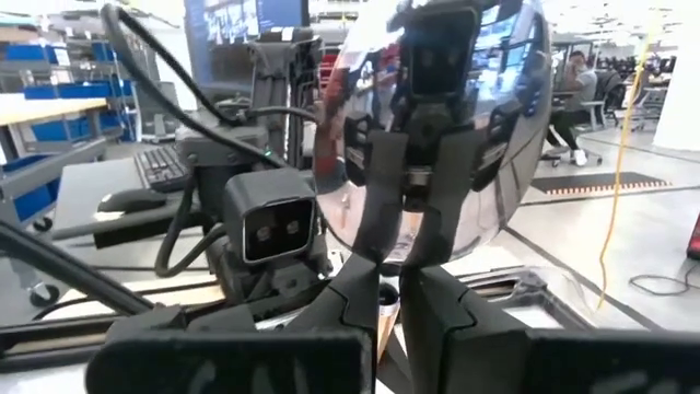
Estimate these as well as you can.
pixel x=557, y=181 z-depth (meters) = 3.8
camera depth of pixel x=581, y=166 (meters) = 4.2
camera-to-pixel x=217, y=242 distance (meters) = 0.2
